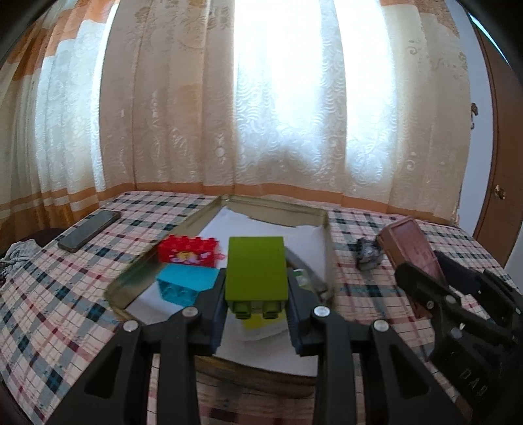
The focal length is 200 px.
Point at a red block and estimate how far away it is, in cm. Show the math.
Position in the image: (188, 250)
Opposite edges: (189, 264), (191, 237)
Span in pixels = √((191 - 189)² + (264 - 237)²) = 27 px
Real span ≈ 2.8 cm
Distance from the camera = focal length × real span / span in pixels = 200 × 2.8 / 27 = 20.7 cm
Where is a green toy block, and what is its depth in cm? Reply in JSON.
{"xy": [255, 268], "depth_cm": 10.1}
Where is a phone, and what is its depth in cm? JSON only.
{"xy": [90, 230], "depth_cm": 29.4}
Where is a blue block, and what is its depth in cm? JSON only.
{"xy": [186, 283], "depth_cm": 17.5}
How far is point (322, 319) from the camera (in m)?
0.072
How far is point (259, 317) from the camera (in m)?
0.146
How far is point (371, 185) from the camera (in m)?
0.446
